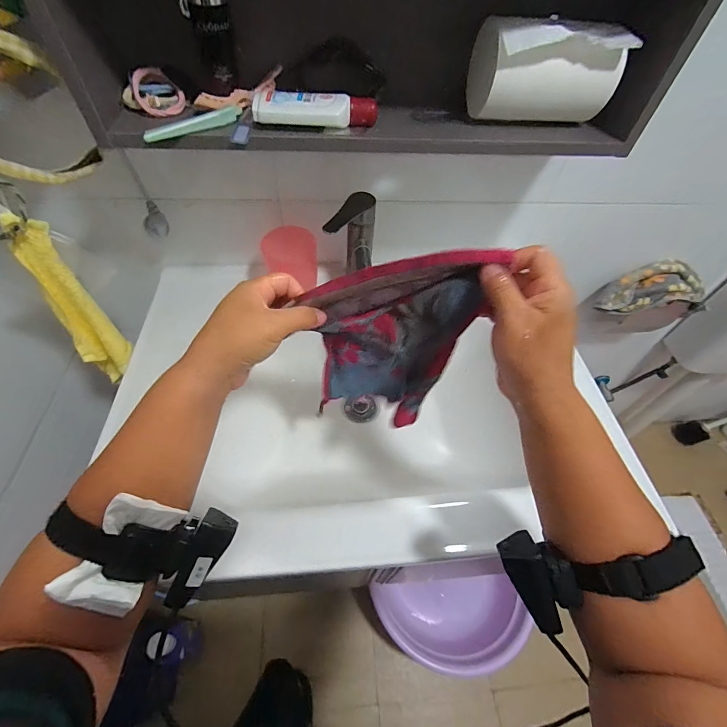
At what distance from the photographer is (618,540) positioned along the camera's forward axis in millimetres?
249

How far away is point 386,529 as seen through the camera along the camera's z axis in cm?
43.2

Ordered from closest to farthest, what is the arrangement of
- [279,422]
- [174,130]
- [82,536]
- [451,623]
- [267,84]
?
[82,536] → [174,130] → [267,84] → [279,422] → [451,623]

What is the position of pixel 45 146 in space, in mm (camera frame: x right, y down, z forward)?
(-441, -301, 494)

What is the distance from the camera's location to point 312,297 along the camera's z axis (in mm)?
316

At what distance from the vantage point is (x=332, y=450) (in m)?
0.629

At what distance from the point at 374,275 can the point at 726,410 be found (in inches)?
70.89

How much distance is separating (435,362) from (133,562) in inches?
12.12

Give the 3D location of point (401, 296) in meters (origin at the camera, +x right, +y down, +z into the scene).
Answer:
(0.034, -0.060, 0.318)

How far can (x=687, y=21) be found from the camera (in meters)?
0.340

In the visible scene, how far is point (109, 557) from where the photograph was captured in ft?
0.814

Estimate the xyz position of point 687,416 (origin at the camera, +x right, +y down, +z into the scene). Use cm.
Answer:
(129.6, 21.3, 142.1)

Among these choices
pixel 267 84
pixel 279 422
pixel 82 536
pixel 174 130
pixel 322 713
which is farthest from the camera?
pixel 322 713

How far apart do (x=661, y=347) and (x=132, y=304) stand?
1.327 m

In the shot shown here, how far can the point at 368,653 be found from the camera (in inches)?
39.59

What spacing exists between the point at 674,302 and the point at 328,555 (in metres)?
0.853

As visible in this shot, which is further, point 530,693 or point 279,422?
point 530,693

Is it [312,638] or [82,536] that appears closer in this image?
[82,536]

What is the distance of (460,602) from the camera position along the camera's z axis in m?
1.104

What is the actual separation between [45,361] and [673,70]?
1.014m

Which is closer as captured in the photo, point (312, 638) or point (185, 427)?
point (185, 427)

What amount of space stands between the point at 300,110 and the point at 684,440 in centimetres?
189.2

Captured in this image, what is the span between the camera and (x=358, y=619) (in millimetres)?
1048
